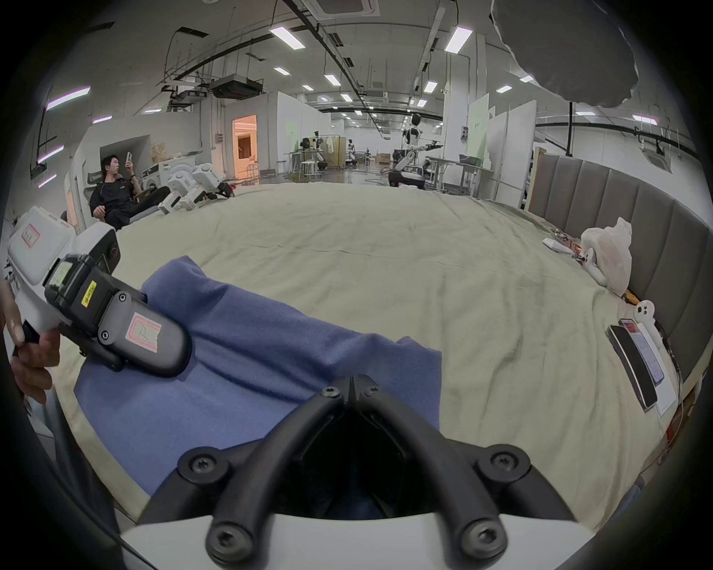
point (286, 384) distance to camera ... 13.2 cm
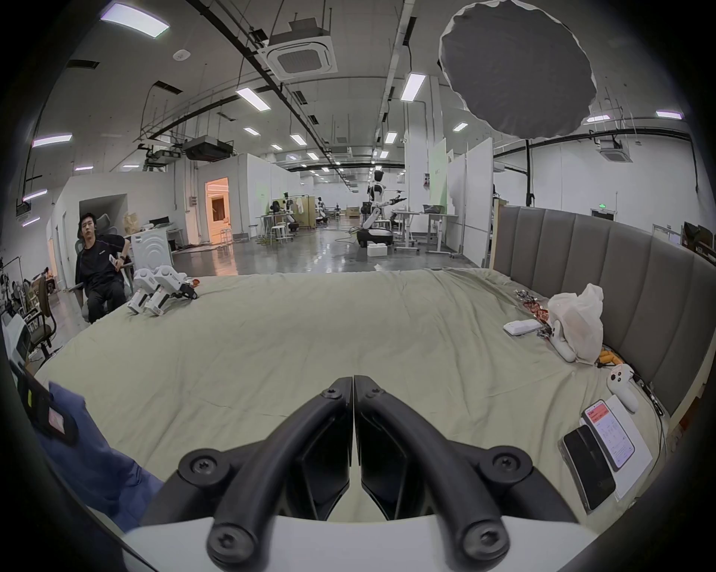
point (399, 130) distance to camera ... 543.6 cm
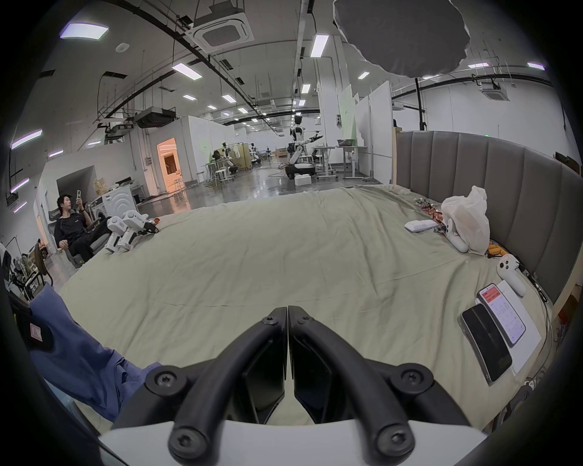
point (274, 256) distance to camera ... 44.7 cm
